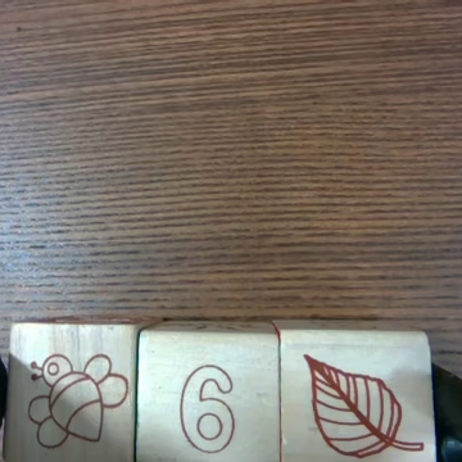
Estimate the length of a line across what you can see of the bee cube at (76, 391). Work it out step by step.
Real size ≈ 2.6 cm
Edges: (7, 387), (135, 395)
Apparent size = √((135 - 7)² + (395 - 387)²) = 128 px
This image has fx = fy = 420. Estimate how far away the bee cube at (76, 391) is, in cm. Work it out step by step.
Depth = focal length × real size / apparent size = 420 × 2.6 / 128 = 8.5 cm
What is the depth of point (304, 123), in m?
0.126
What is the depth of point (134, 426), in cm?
7.9
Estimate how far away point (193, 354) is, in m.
0.081
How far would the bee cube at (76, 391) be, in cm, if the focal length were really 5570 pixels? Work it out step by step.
Depth = focal length × real size / apparent size = 5570 × 2.6 / 128 = 113.1 cm
